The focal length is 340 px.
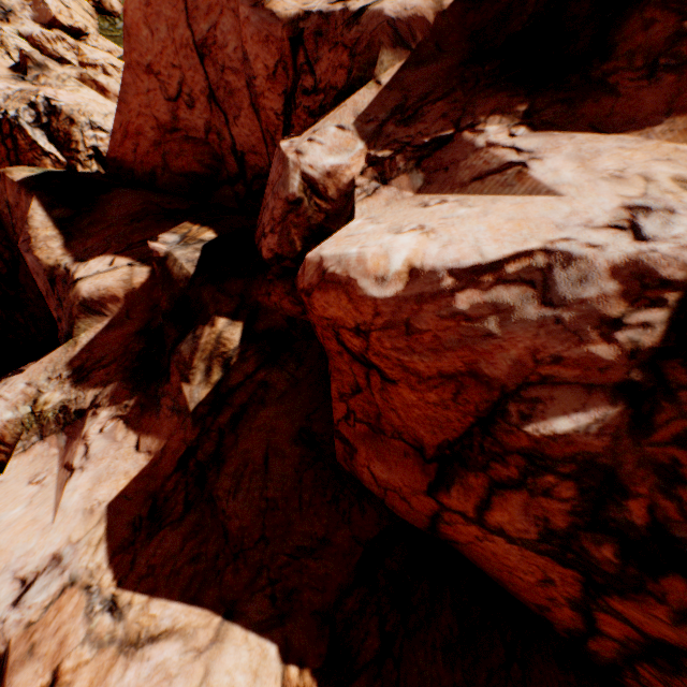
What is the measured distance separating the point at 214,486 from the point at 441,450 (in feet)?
20.7

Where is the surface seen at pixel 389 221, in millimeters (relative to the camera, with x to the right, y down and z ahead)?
(1138, -3040, 8570)

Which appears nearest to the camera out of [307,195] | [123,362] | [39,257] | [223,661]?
[223,661]

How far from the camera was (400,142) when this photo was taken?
10.5 m

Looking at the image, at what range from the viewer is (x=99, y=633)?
7480mm

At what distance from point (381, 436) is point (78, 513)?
9223mm

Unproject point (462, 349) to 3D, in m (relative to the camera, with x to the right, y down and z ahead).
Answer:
(2.13, 0.11, 6.16)

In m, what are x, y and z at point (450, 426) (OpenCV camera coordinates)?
(2.14, 1.67, 6.89)

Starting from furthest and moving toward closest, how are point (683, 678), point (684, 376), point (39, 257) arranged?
point (39, 257) > point (683, 678) > point (684, 376)

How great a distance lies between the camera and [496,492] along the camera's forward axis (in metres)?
6.49

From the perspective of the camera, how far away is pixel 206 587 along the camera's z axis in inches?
310

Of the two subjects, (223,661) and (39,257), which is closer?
(223,661)

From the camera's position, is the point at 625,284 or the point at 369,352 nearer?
the point at 625,284

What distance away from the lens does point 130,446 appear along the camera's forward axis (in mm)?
11406

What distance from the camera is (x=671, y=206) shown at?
20.3 ft

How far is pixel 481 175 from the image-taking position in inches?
344

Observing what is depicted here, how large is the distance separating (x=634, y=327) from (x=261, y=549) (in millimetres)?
8977

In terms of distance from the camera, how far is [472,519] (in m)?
6.95

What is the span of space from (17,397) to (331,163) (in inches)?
606

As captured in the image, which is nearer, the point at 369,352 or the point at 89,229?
the point at 369,352

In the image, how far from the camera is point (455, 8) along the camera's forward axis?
38.4ft

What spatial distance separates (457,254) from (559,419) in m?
3.26

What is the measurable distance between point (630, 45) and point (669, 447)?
31.9 ft
